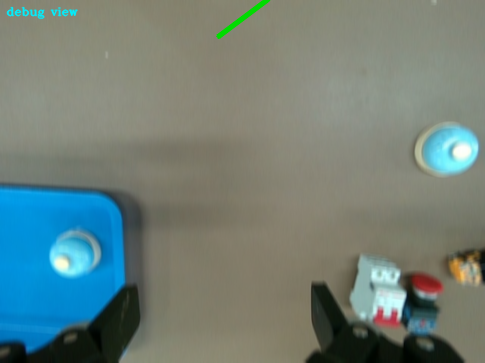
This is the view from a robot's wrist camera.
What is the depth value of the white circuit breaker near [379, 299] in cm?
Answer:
35.2cm.
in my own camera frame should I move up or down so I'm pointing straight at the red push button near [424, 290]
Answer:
Down.
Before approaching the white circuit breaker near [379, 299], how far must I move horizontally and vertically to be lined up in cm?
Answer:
17.6cm right, then 10.2cm down.
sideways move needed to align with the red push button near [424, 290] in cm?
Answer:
25.1cm right.
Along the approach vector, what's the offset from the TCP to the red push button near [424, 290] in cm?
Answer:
20.5cm.
